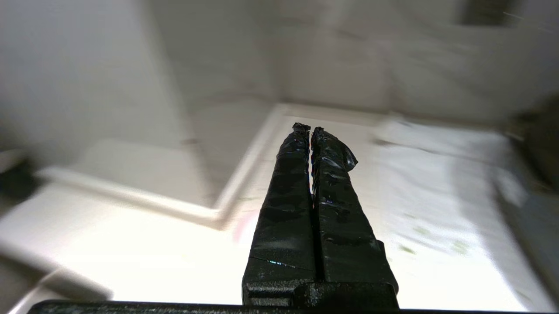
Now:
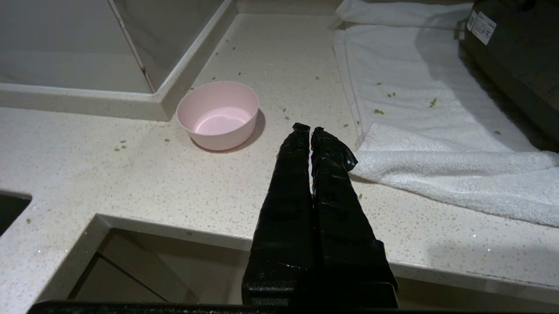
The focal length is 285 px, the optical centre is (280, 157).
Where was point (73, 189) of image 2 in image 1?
[142, 292]
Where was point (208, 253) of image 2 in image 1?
out of view
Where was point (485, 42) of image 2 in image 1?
[512, 202]
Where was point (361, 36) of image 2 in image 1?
[398, 158]
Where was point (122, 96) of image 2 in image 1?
[189, 210]
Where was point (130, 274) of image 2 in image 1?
out of view
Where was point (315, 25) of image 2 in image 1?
[357, 138]
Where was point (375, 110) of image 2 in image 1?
[404, 248]
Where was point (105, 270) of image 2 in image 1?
out of view
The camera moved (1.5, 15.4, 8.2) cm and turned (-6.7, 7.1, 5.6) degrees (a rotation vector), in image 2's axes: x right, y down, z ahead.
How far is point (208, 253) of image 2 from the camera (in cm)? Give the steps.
Same point in image 1: out of view, so can't triangulate
Estimated depth ≈ 42.6 cm
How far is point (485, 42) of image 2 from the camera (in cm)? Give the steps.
Same point in image 1: (512, 202)
Lens distortion: small
Corrected for the turn = (512, 202) rotated by (6.7, -7.1, -5.6) degrees = (459, 147)
Parallax in y = 147 - 42 = 105 px
Pixels from centre = 147 - 157 = -10 px
Depth = (focal length * move down - pixels from centre * move ahead) / parallax = (285 * 15.4 - (-10) * 8.2) / 105 = (4389 - (-82)) / 105 = 4471 / 105 = 42.6 cm
